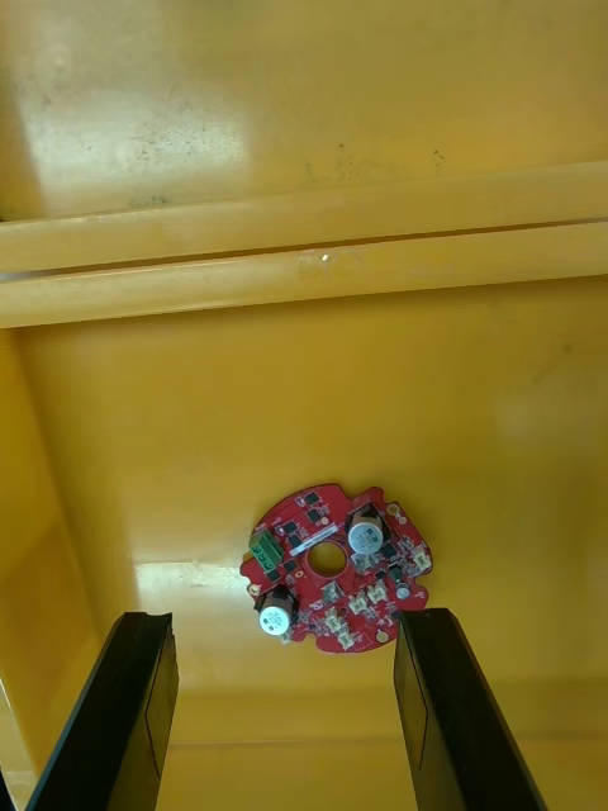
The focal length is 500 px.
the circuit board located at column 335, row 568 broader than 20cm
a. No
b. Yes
a.
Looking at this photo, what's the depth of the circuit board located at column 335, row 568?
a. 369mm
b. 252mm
b.
